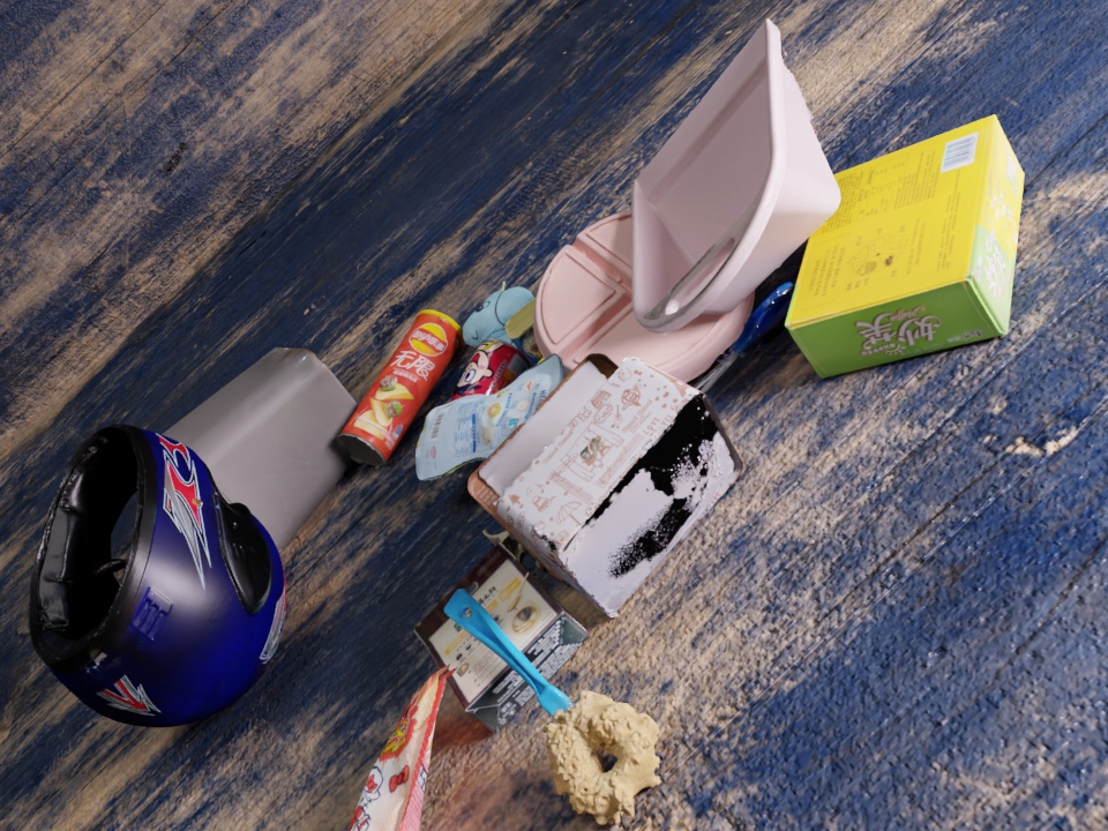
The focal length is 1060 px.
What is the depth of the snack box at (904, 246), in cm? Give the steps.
Opposite edges: (994, 116), (820, 376)
Actual span across the view ~ 26.3 cm
Apparent span = sqrt((994 - 820)**2 + (376 - 116)**2) = 313 px
Distance = focal length * actual span / apparent span = 1060 * 26.3 / 313 = 89.1 cm
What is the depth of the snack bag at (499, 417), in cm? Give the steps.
Opposite edges: (416, 447), (561, 382)
Actual span across the view ~ 16.2 cm
Apparent span = sqrt((561 - 416)**2 + (447 - 382)**2) = 159 px
Distance = focal length * actual span / apparent span = 1060 * 16.2 / 159 = 108.0 cm
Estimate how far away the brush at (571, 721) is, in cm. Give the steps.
Opposite edges: (443, 610), (659, 758)
Actual span across the view ~ 19.8 cm
Apparent span = sqrt((659 - 443)**2 + (758 - 610)**2) = 262 px
Distance = focal length * actual span / apparent span = 1060 * 19.8 / 262 = 80.1 cm
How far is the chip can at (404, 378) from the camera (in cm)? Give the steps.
Opposite edges: (449, 316), (353, 461)
Actual span across the view ~ 22.2 cm
Apparent span = sqrt((449 - 353)**2 + (461 - 316)**2) = 174 px
Distance = focal length * actual span / apparent span = 1060 * 22.2 / 174 = 135.2 cm
